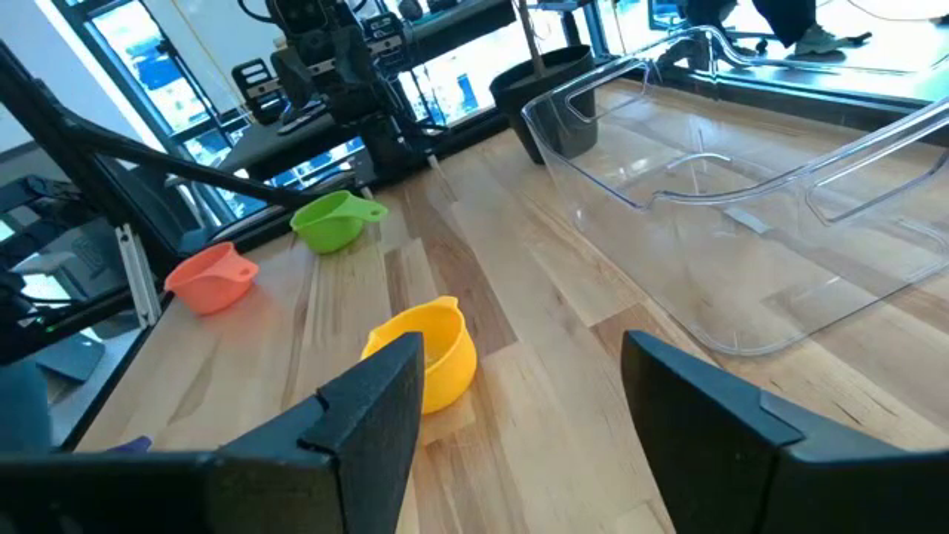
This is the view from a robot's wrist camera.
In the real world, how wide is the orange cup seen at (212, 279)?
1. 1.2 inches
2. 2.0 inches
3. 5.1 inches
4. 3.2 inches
4
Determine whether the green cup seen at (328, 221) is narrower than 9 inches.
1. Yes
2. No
1
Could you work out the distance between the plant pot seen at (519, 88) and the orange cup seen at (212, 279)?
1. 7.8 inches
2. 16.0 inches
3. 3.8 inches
2
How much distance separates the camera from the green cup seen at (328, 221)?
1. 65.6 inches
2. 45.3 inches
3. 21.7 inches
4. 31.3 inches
3
